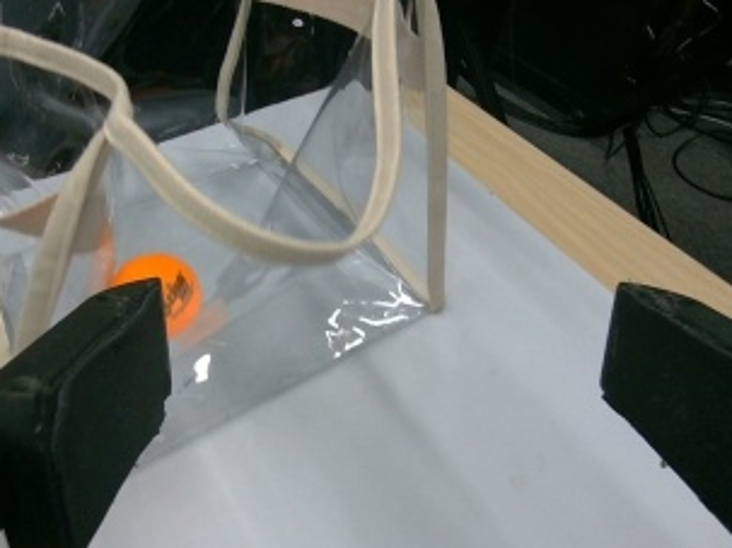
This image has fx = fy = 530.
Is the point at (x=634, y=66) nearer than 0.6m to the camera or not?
No.
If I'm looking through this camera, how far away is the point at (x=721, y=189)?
Around 1.41m.
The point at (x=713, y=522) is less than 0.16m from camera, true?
No.
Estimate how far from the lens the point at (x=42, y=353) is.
Estimated at 0.06m.
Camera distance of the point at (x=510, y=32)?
Close to 1.50m.
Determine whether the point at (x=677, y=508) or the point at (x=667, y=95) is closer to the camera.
the point at (x=677, y=508)
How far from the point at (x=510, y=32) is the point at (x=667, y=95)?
About 0.53m.
